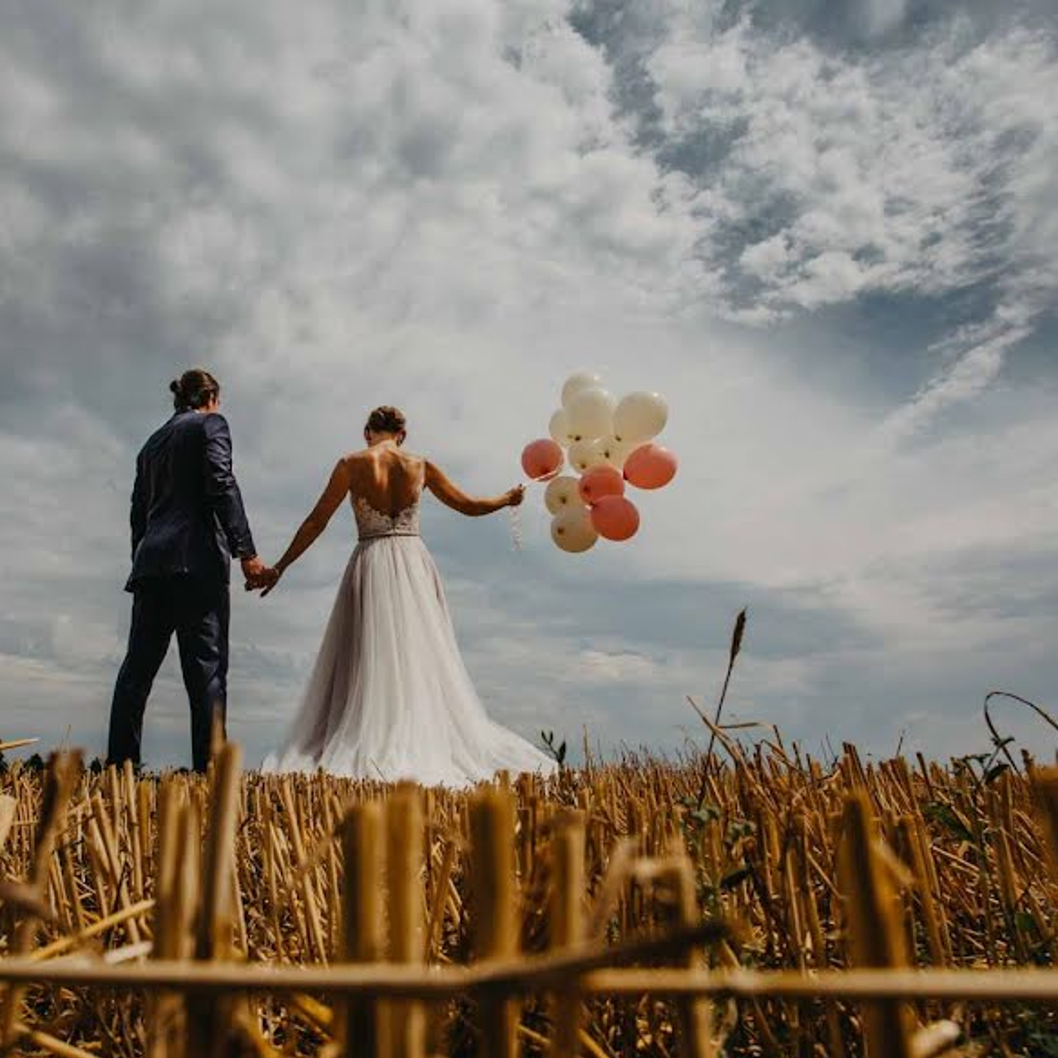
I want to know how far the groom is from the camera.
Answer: 4.09 m
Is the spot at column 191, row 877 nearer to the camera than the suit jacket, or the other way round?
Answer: The spot at column 191, row 877
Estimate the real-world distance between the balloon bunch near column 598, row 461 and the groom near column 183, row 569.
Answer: 1.98 m
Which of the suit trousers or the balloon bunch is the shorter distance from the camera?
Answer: The suit trousers
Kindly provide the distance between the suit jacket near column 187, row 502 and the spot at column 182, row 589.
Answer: 0.37 m
